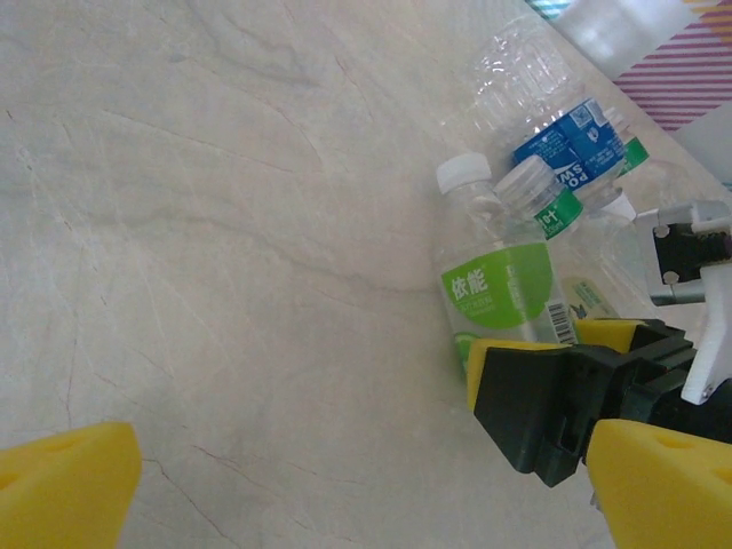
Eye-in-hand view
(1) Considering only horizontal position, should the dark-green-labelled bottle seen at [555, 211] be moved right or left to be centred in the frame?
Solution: Left
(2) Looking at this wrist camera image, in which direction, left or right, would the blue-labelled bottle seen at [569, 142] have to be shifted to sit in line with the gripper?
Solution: Left
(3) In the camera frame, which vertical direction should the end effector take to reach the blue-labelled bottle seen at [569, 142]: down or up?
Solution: Up
